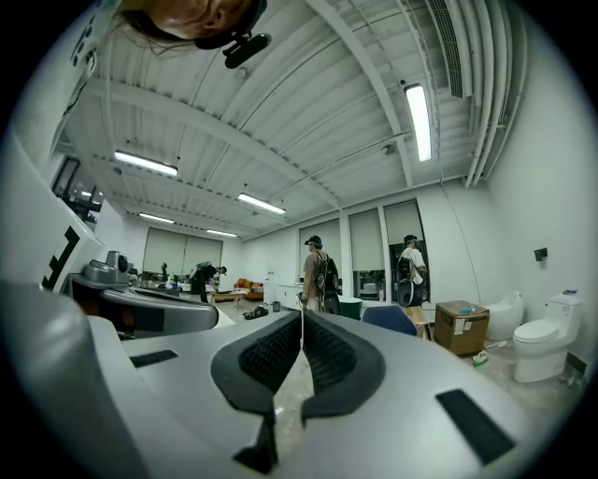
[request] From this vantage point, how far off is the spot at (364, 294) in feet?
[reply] ~10.4 ft.
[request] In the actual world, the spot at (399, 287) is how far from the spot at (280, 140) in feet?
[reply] ~10.4 ft.
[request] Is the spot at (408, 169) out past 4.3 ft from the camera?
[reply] Yes.
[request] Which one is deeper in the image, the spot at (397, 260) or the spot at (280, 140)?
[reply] The spot at (397, 260).
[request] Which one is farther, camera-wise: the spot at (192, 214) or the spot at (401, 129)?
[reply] The spot at (192, 214).
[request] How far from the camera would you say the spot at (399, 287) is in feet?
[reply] ~7.3 ft.
